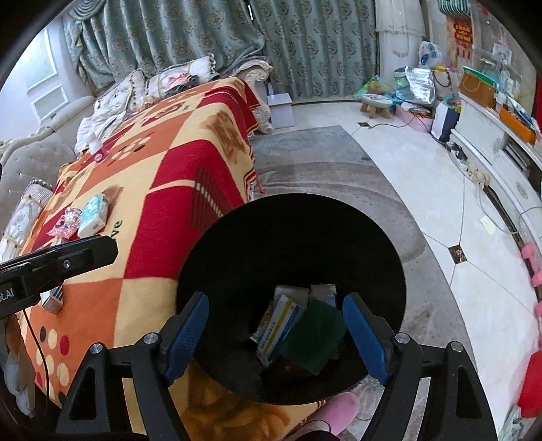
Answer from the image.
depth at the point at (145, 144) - 40.1 cm
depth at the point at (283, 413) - 18.8 cm
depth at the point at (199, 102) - 52.6 cm
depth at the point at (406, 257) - 63.6 cm
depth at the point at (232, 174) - 41.3 cm
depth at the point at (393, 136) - 112.0 cm
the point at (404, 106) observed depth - 115.8 cm
